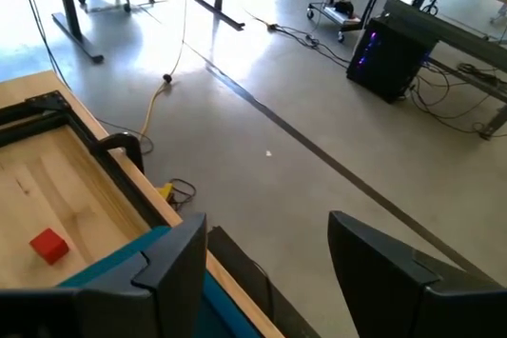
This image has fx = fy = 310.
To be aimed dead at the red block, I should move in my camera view down.
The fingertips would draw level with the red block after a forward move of 240 mm.
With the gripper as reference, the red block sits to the left.
